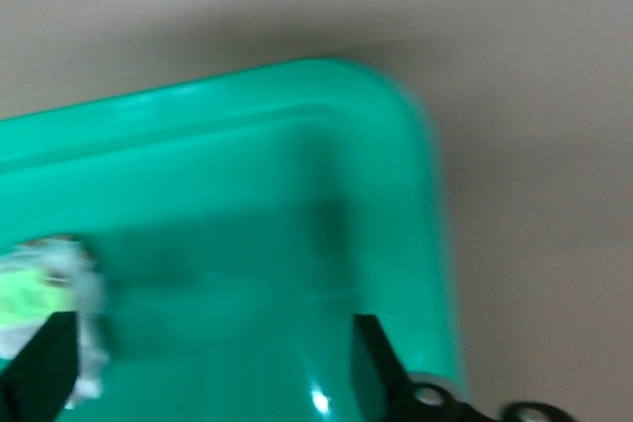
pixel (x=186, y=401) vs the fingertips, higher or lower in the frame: lower
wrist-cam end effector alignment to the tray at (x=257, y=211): right 1.4 cm, then up 2.9 cm
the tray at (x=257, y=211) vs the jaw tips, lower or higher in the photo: higher
